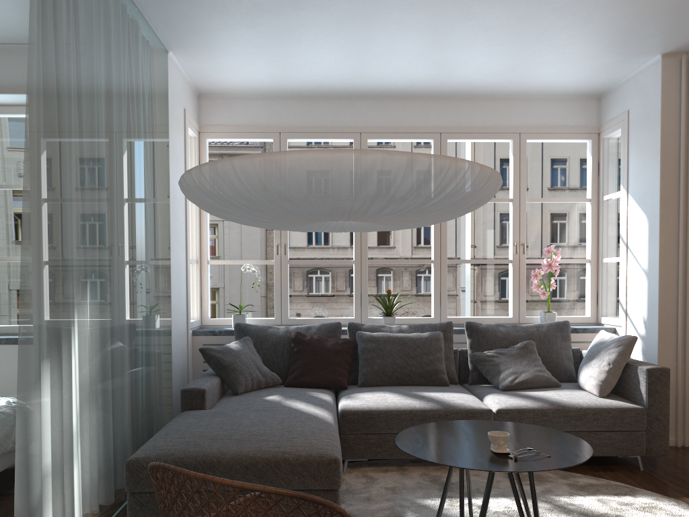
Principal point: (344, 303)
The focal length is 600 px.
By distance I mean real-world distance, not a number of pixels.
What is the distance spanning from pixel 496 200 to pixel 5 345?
4.13 metres

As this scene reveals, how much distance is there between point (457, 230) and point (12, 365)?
56968 millimetres

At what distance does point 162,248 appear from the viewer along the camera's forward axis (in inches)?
155

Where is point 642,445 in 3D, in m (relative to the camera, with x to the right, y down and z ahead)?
(1.85, 0.88, 3.70)

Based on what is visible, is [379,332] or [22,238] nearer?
[22,238]

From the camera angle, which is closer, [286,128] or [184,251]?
[184,251]

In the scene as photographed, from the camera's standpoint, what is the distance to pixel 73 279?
256 cm

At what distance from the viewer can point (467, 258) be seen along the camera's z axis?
28.1 meters

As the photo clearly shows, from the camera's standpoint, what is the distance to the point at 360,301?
16.9ft

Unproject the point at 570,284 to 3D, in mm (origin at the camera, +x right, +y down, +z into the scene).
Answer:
(19457, -1624, 51284)

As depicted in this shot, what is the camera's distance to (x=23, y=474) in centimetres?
214

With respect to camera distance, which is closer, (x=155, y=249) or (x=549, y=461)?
(x=549, y=461)

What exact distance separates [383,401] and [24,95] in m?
2.56

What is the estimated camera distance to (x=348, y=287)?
60476 mm

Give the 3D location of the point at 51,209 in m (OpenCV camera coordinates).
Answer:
(-1.16, -0.37, 2.36)

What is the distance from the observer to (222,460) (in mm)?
2654

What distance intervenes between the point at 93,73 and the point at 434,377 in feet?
9.37

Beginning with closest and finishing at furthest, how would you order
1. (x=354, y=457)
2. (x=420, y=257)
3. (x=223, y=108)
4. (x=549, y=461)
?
1. (x=549, y=461)
2. (x=354, y=457)
3. (x=223, y=108)
4. (x=420, y=257)

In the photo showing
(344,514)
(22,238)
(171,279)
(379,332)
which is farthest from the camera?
(379,332)

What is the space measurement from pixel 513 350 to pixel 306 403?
5.48ft

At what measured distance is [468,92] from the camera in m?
5.02

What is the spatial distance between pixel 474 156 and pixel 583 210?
10.7m

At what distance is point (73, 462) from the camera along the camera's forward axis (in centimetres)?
256
